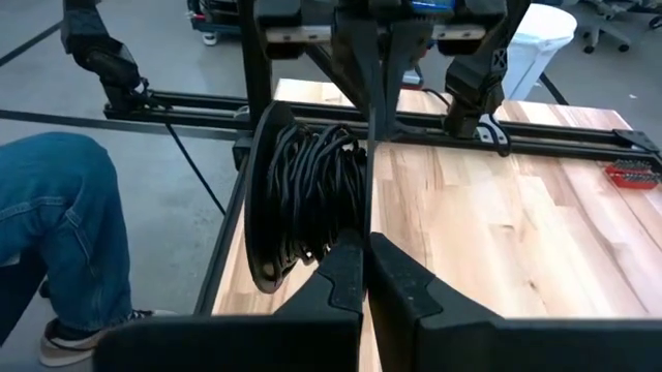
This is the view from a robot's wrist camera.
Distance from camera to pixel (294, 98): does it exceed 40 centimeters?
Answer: Yes.
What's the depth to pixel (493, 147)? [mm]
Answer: Estimated at 608 millimeters.
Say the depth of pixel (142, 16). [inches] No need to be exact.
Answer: The depth is 103 inches.
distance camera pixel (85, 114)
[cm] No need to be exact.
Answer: About 177 centimeters.
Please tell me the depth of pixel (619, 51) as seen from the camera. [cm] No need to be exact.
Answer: About 293 centimeters.
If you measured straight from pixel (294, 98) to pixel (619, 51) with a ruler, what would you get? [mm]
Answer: Estimated: 3593 millimeters.
